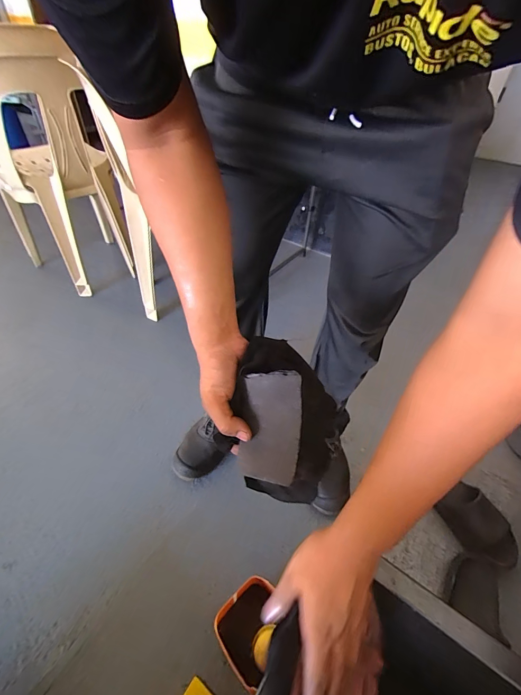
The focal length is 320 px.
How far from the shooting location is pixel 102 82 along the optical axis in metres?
0.27

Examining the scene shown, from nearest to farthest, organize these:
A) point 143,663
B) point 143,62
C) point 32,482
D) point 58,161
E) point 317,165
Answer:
point 143,62 < point 317,165 < point 143,663 < point 32,482 < point 58,161

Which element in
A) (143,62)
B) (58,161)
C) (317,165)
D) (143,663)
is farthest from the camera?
(58,161)

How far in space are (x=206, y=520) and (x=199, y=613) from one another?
0.17 meters

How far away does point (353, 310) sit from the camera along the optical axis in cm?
56.7

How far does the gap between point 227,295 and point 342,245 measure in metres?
0.26

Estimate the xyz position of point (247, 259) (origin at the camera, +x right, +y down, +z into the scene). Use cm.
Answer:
(-2.3, -15.1, 54.7)

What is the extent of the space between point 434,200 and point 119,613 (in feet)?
2.98

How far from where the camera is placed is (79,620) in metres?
0.64

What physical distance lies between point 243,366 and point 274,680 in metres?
0.30

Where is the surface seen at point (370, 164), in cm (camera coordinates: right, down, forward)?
(14.4, -24.0, 42.2)

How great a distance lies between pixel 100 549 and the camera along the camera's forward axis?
719 millimetres

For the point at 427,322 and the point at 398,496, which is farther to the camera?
the point at 427,322

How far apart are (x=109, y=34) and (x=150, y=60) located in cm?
3.2

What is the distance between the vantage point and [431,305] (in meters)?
0.95

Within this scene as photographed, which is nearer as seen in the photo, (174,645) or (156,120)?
(156,120)

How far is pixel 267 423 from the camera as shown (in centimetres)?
35.6

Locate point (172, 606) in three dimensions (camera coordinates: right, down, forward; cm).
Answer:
(-17.6, 51.6, 65.1)

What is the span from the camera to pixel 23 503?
81.4 centimetres

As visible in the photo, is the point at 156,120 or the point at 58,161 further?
the point at 58,161

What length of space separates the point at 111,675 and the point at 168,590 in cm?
14.6

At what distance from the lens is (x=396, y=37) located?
0.755 ft

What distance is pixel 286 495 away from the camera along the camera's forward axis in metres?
0.35
